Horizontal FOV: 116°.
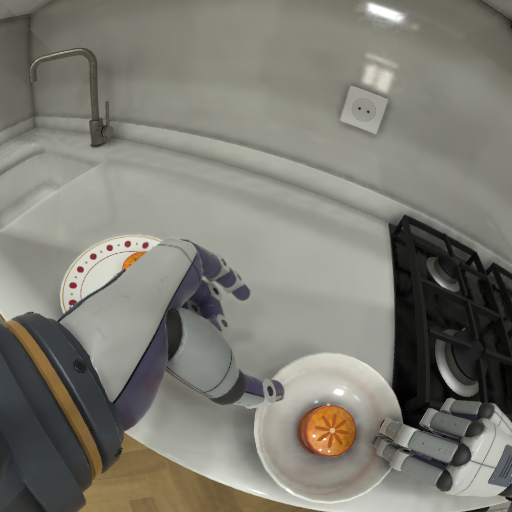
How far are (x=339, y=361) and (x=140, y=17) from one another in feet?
2.822

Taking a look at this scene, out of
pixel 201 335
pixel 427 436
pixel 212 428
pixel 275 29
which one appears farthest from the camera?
pixel 275 29

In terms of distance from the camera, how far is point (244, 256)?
1.279 ft

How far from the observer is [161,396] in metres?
0.222

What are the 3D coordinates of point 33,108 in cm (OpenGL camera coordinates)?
(-105.9, 70.2, -72.1)

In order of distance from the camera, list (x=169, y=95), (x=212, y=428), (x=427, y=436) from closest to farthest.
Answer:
(x=427, y=436), (x=212, y=428), (x=169, y=95)

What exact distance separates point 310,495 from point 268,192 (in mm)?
528

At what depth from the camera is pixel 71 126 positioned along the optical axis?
71.0 cm

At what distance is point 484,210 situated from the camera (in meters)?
0.431

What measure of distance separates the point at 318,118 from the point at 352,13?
254 mm

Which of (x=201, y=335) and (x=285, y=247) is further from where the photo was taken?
(x=285, y=247)

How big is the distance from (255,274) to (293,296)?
6.4 cm

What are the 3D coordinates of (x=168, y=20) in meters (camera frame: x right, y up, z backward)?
(-0.218, 0.587, -0.409)

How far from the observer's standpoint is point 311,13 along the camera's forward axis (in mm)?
332

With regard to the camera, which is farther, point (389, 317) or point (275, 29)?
point (275, 29)

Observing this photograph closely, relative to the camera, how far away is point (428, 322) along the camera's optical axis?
0.338 metres

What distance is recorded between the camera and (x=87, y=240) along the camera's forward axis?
35.5 cm

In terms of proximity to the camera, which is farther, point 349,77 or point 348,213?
point 348,213

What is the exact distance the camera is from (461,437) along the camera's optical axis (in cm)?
10.7

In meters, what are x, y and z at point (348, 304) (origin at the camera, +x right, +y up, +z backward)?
(0.137, -0.072, -0.353)

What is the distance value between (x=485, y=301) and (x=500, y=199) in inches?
9.75

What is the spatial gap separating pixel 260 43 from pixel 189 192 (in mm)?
367

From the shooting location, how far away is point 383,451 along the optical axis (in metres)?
0.151
